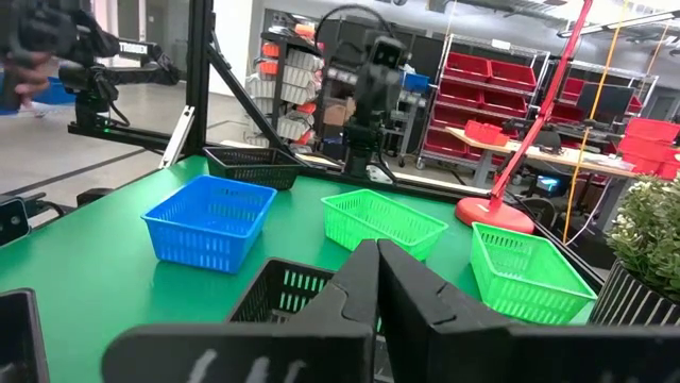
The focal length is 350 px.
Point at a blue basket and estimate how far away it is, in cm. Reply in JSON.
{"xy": [220, 238], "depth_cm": 35.2}
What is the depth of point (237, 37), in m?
3.932
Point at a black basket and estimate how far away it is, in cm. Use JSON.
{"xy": [262, 166], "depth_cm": 58.9}
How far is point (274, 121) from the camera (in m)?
2.790
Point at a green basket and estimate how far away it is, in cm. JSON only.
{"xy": [534, 288], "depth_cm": 37.5}
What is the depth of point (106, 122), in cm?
76.2
